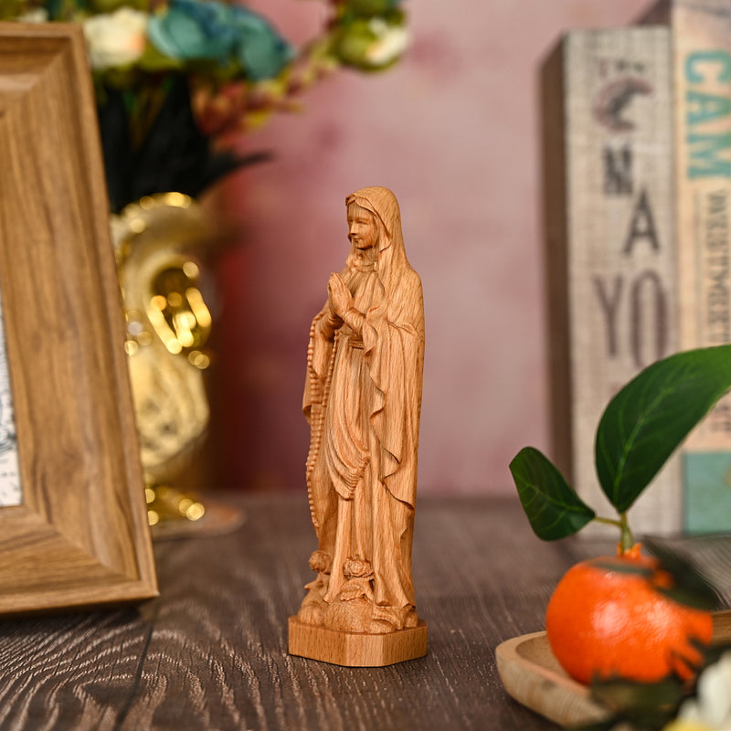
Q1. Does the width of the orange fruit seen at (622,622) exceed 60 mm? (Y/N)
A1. N

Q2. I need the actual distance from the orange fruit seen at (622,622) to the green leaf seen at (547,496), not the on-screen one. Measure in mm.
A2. 45 mm

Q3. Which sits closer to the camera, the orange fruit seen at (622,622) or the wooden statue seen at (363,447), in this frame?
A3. the orange fruit

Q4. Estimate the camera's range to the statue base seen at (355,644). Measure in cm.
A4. 46.5 cm

